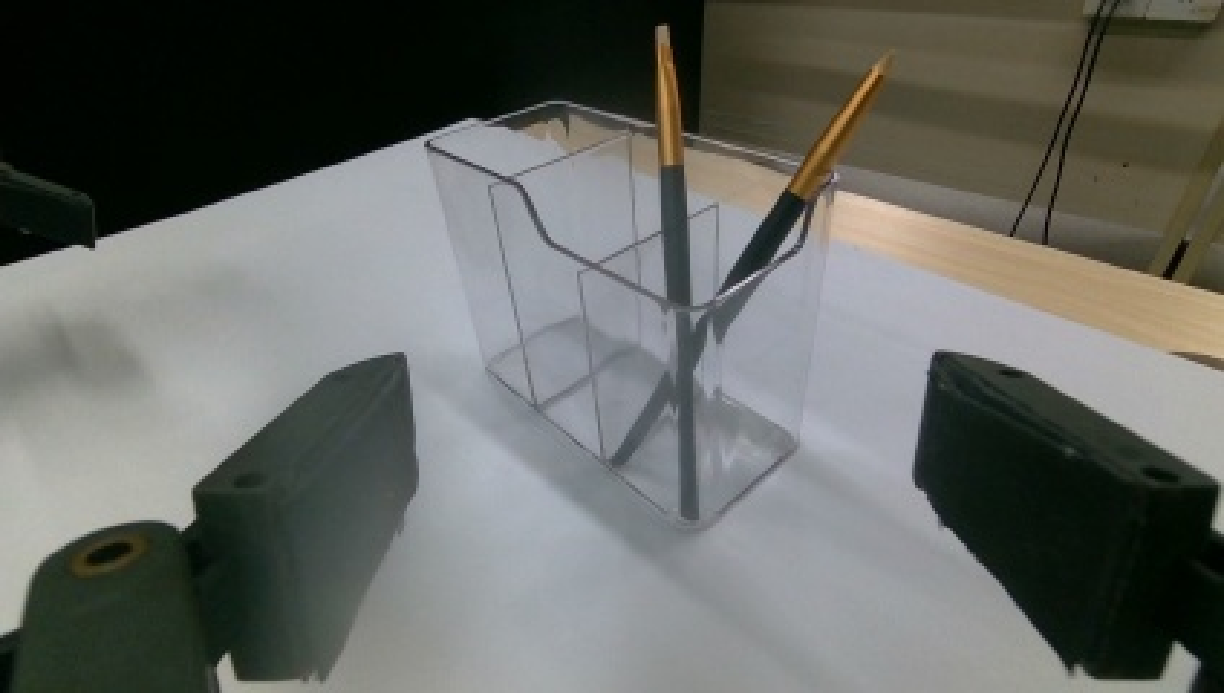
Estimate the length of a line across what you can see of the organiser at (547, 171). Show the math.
Real size ~ 11.5 cm
Edge pixels: (586, 447), (643, 123)
Size in pixels = sqrt((643 - 586)**2 + (447 - 123)**2) = 329 px
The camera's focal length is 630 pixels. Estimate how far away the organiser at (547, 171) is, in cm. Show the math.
Depth = focal length * real size / size in pixels = 630 * 11.5 / 329 = 22.0 cm
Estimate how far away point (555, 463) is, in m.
0.23
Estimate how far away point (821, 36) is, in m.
1.36
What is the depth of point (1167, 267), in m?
1.15
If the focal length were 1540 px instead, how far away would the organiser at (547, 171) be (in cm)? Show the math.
Depth = focal length * real size / size in pixels = 1540 * 11.5 / 329 = 53.8 cm
